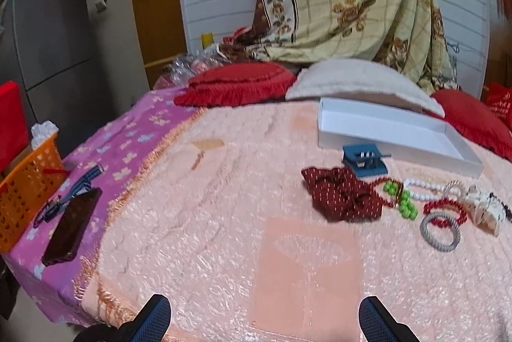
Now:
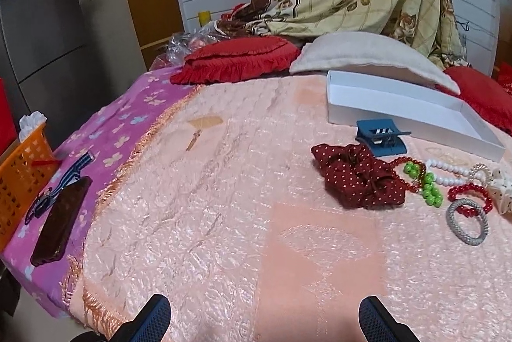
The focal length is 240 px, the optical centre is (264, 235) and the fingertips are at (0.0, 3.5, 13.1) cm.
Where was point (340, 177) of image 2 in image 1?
[324, 195]
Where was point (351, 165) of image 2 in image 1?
[335, 185]
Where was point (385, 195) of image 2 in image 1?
[363, 210]
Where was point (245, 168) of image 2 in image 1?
[244, 186]
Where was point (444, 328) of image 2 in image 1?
[416, 320]
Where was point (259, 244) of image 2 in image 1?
[255, 250]
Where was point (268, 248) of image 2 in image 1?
[263, 253]
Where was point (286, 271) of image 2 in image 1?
[277, 271]
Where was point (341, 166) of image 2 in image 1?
[326, 186]
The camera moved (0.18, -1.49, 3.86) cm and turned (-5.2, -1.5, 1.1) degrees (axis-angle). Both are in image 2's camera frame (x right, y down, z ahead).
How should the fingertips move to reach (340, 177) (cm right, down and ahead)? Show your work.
Match in image 1: (324, 195)
Lens distortion: small
Corrected for the turn = (324, 195) rotated by (5.2, 1.5, -1.1) degrees = (331, 171)
Shift in x = 331 − 340 = -9 px, too small to triangulate
Depth by eye ≈ 21.3 cm
Right of the camera ≈ 7.1 cm
Down from the camera ≈ -5.5 cm
Offset = (right, down, depth) − fingertips = (7.1, -5.5, 21.3) − (0.0, 3.5, 13.1) = (7.1, -9.0, 8.2) cm
Would closing now pinch that exact spot? no
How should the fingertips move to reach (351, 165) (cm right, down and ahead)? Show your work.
Match in image 1: (335, 185)
Lens distortion: small
Corrected for the turn = (335, 185) rotated by (5.2, 1.5, -1.1) degrees = (342, 160)
Shift in x = 342 − 351 = -9 px, too small to triangulate
Depth by eye ≈ 22.6 cm
Right of the camera ≈ 8.8 cm
Down from the camera ≈ -7.1 cm
Offset = (right, down, depth) − fingertips = (8.8, -7.1, 22.6) − (0.0, 3.5, 13.1) = (8.8, -10.6, 9.5) cm
Would closing now pinch that exact spot? no
